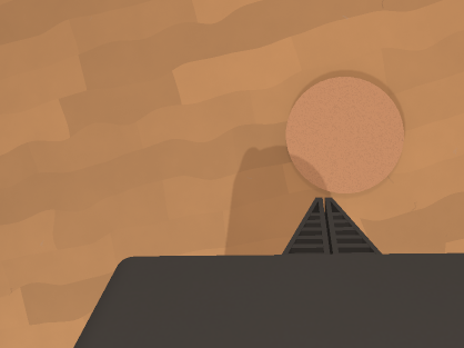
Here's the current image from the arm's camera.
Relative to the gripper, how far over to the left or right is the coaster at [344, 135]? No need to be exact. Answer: 3 cm right.
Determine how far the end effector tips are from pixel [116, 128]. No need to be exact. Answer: 28 cm.
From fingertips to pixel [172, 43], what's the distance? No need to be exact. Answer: 27 cm.
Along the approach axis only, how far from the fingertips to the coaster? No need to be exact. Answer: 20 cm.
